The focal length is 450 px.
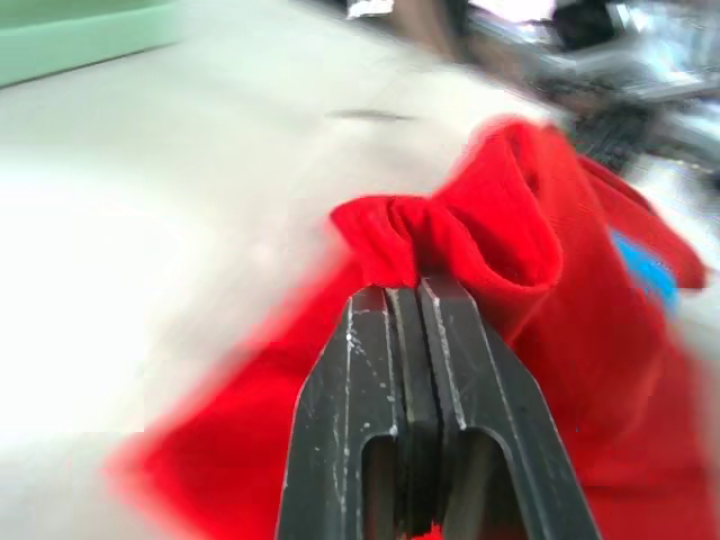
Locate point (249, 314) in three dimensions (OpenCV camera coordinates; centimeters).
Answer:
(-4.2, 1.7, 16.6)

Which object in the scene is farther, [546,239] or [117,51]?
[117,51]

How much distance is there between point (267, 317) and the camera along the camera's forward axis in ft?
0.55

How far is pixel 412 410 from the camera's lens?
0.193ft

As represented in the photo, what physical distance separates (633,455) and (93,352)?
190mm

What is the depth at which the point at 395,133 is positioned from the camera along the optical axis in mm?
369

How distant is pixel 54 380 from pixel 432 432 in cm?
11.8

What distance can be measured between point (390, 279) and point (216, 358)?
82 mm

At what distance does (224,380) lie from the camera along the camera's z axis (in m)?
0.14

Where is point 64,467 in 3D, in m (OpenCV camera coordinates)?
(-0.073, 0.049, 0.106)

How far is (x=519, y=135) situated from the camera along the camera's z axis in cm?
11.4

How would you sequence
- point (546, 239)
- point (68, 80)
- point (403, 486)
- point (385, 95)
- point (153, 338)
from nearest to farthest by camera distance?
point (403, 486) < point (546, 239) < point (153, 338) < point (68, 80) < point (385, 95)

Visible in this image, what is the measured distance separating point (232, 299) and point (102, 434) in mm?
67

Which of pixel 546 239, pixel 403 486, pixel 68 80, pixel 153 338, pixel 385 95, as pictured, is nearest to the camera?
pixel 403 486

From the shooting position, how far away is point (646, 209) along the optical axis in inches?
7.46

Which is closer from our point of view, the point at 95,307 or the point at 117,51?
the point at 95,307

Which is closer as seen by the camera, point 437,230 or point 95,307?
point 437,230

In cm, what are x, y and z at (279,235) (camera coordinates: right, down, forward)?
(-3.9, -1.6, 21.2)

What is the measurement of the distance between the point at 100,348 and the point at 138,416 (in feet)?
0.10

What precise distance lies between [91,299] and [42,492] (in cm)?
6.7

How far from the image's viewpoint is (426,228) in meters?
0.10

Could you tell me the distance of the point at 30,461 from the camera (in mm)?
106

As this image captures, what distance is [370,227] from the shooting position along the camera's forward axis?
0.10m
